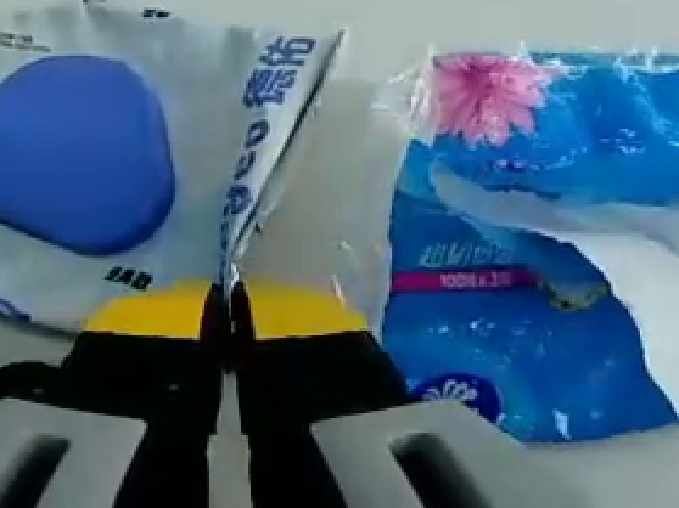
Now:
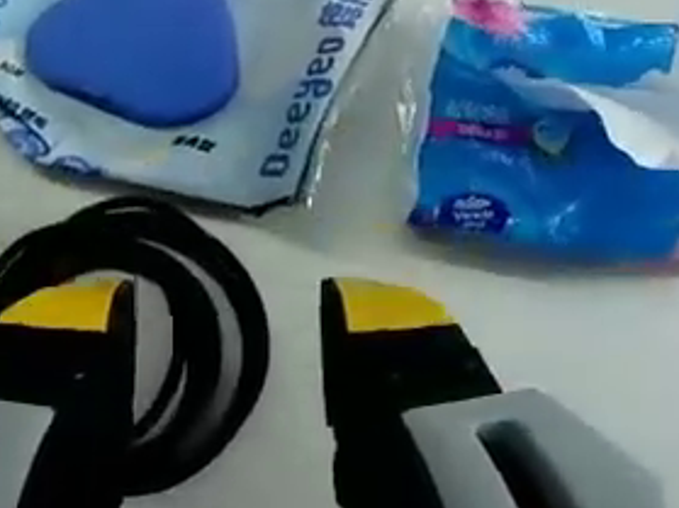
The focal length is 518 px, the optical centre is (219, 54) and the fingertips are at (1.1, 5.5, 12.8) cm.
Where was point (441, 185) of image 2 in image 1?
[405, 366]
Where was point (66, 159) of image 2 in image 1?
out of view
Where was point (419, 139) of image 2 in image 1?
[382, 299]
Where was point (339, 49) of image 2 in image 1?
[262, 138]
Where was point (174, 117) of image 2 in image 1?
[102, 245]
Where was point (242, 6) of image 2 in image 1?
[166, 92]
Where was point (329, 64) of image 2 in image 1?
[251, 161]
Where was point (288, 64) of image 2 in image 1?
[215, 167]
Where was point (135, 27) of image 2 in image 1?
[51, 136]
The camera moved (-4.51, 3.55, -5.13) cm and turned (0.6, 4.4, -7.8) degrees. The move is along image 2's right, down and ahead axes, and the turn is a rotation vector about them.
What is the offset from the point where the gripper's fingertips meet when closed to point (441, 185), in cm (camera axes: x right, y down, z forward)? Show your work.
In image 1: (405, 366)
Lens distortion: too large to triangulate
Estimated depth ≈ 14.9 cm
Right of the camera ≈ 7.0 cm
Down from the camera ≈ 4.2 cm
Offset = (right, down, depth) − fingertips = (7.0, 4.2, 14.9) − (1.1, 5.5, 12.8) = (5.9, -1.3, 2.1) cm
Is that point where the fingertips would close? no
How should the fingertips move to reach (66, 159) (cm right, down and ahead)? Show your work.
In image 1: out of view, so can't triangulate
Estimated depth ≈ 21.0 cm
Right of the camera ≈ -6.5 cm
Down from the camera ≈ 4.5 cm
Offset = (right, down, depth) − fingertips = (-6.5, 4.5, 21.0) − (1.1, 5.5, 12.8) = (-7.6, -1.0, 8.2) cm
Is that point where the fingertips would close? no
